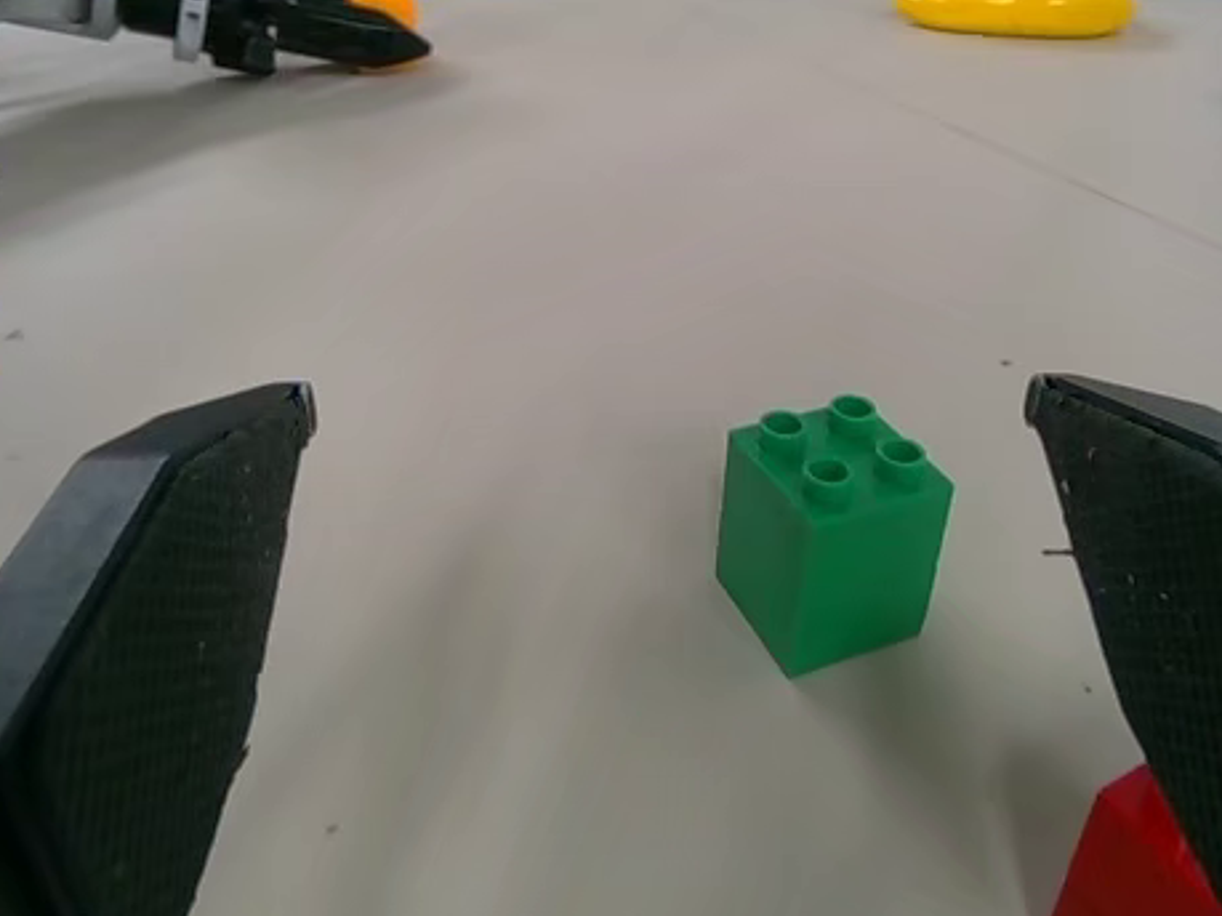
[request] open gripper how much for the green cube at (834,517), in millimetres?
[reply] Just about 43 mm.
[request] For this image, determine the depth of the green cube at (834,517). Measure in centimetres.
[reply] 18.5 cm from the camera.
